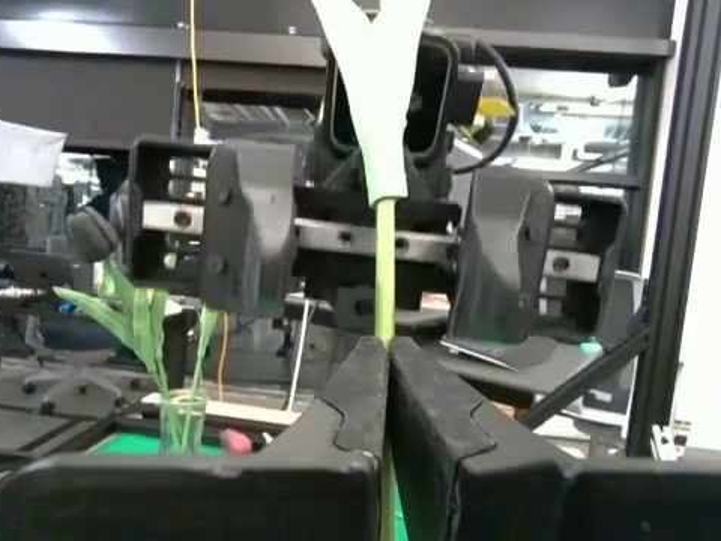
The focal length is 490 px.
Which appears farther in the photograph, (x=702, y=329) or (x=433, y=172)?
(x=702, y=329)

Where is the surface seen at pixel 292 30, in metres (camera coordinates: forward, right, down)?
(3.067, -0.435, -1.517)

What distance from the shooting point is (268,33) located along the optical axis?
3.058m

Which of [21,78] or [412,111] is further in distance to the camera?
[21,78]

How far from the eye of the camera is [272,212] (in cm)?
15.0

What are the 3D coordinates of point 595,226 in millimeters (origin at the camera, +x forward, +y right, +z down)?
(165, 78, -15)

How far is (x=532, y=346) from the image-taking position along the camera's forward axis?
122.4 centimetres

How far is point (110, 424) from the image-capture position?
0.676 metres

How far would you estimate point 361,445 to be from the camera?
0.200 ft

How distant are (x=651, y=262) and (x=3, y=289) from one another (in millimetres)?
2321

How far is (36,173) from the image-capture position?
2917mm

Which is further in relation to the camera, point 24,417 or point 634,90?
point 634,90

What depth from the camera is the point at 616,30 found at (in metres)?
2.983

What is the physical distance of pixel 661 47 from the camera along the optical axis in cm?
292.6

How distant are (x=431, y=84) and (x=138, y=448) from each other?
25.18 inches

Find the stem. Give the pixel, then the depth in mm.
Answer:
(385, 286), 108 mm

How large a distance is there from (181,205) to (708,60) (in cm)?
67.0

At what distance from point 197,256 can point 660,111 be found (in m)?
3.606
